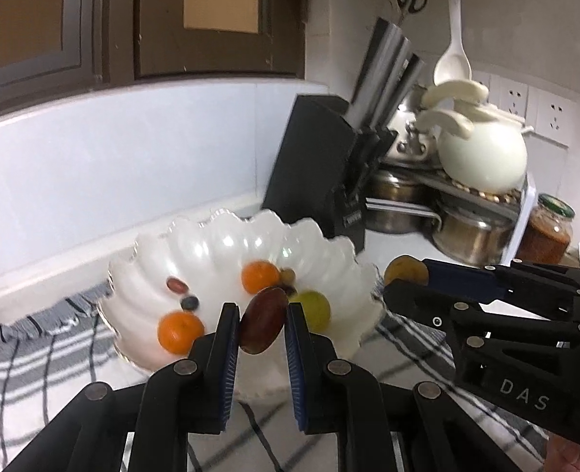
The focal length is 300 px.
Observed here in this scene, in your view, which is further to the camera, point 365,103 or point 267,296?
point 365,103

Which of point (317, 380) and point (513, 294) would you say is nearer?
point (317, 380)

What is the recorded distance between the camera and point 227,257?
389mm

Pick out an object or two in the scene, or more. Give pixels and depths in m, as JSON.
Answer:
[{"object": "green fruit", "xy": [313, 311], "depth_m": 0.279}, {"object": "dark red plum", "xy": [264, 325], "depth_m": 0.114}, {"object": "white scalloped bowl", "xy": [217, 241], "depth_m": 0.389}]

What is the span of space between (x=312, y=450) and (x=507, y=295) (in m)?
0.183

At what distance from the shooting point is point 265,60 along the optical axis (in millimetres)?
487

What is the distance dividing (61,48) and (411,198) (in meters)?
0.635

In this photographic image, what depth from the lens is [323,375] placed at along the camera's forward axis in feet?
0.252

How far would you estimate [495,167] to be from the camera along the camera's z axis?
342 millimetres

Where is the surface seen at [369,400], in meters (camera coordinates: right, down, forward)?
(0.021, 0.041, 0.065)

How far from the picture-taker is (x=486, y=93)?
296 mm

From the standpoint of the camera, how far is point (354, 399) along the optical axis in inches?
2.59

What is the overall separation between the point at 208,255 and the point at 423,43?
1.716ft

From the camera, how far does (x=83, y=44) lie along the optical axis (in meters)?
0.308

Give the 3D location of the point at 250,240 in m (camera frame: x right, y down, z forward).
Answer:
(-0.053, 0.006, 0.399)

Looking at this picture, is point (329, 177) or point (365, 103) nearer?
point (365, 103)

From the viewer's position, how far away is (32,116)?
0.706 ft

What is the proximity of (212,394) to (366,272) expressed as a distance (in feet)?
0.861
